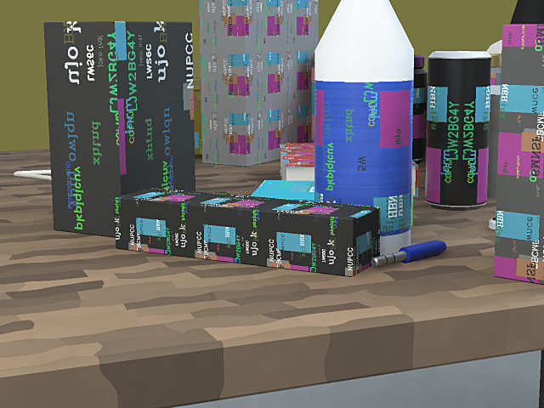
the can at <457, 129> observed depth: 79.9cm
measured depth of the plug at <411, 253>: 62.8cm
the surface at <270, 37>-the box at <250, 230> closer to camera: the box at <250, 230>
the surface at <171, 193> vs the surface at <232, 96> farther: the surface at <232, 96>
